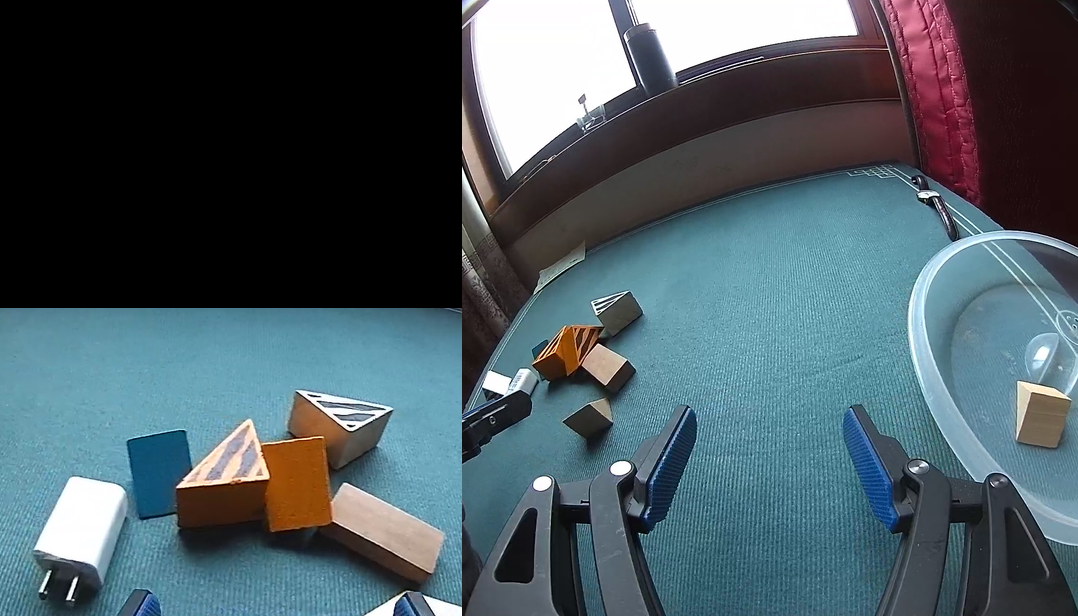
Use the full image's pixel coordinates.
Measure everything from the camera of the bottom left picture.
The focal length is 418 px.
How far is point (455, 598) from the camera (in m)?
0.190
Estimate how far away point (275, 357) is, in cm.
30.5
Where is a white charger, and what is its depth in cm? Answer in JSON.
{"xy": [81, 533], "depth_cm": 16.0}
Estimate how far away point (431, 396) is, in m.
0.307
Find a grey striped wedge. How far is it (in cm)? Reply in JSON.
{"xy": [341, 424], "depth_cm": 21.6}
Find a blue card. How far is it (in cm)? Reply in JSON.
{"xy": [160, 472], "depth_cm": 19.5}
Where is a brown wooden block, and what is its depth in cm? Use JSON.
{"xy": [385, 529], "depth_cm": 19.4}
